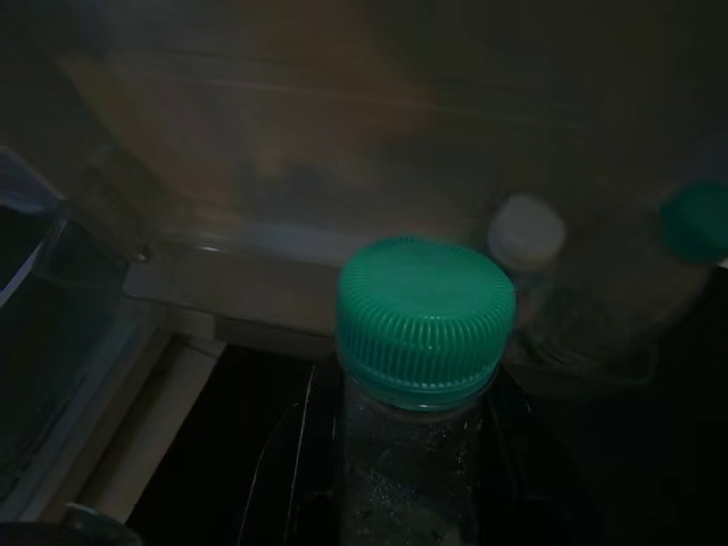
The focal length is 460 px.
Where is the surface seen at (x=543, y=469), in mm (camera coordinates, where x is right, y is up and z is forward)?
(26, -29, 67)

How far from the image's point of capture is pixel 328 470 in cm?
6.9

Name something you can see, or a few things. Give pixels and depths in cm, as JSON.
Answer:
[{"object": "green-capped bottle", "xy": [422, 331], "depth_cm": 6.5}]

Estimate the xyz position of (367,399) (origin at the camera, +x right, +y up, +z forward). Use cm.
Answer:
(0.1, -2.2, 7.5)

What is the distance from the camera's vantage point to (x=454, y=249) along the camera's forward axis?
8.4 cm

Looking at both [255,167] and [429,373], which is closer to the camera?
[429,373]

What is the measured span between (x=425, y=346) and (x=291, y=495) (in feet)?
0.093

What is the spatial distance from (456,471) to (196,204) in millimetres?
330

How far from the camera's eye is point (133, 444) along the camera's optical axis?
421 mm

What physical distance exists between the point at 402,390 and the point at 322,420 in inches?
0.60

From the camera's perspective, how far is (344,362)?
7.5 centimetres

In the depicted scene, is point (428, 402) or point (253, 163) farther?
point (253, 163)

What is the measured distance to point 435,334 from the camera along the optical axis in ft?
0.212

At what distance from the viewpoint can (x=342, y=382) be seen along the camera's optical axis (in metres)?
0.081

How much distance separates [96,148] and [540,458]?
13.03 inches

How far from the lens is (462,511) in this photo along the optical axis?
7.5cm

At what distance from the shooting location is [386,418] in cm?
7.5
